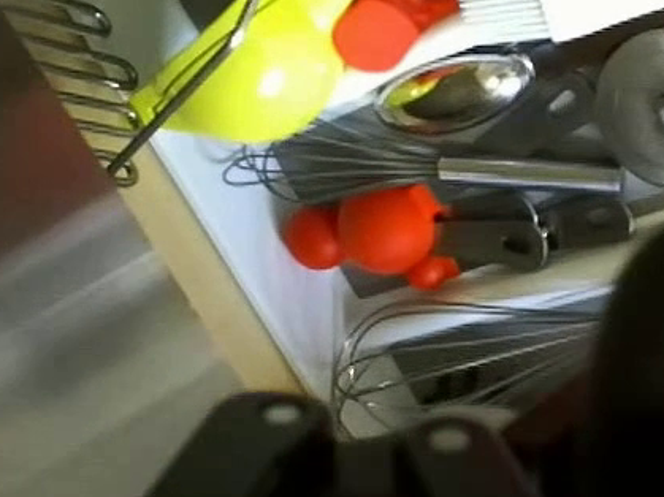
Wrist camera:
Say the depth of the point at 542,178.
0.433 meters.
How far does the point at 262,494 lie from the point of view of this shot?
0.113 meters.
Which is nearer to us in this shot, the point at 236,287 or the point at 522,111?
The point at 522,111.
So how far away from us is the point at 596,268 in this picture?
0.439 meters.
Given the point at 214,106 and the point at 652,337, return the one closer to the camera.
The point at 652,337.
